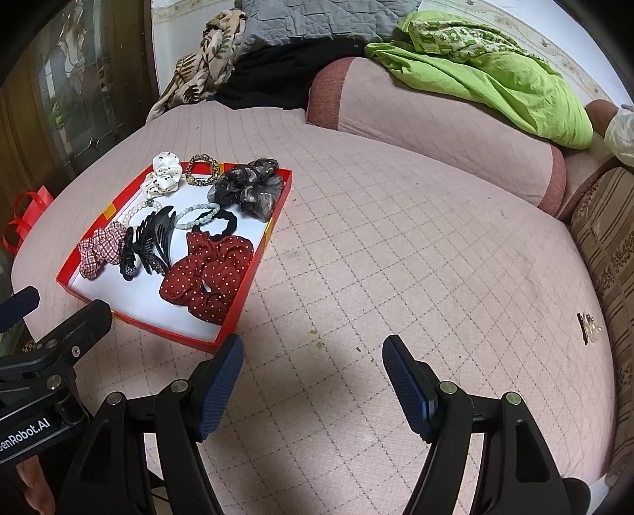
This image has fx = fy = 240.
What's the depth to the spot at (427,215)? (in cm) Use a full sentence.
Measured from the camera, the spot at (427,215) is 34.2 cm away.
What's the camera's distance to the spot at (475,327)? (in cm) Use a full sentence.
From the viewpoint of this photo, the spot at (475,327) is 23.1 cm away.
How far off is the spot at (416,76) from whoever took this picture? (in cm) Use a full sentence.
The range from the camera to the spot at (416,76) is 38.3 cm.
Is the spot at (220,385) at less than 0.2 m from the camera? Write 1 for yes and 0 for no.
1
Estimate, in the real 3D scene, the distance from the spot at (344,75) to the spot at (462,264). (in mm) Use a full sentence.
The spot at (344,75) and the spot at (462,264) are 542 mm apart.
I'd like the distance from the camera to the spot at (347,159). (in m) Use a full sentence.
Relative to the camera, the spot at (347,159) sits at a depth of 0.421 m.
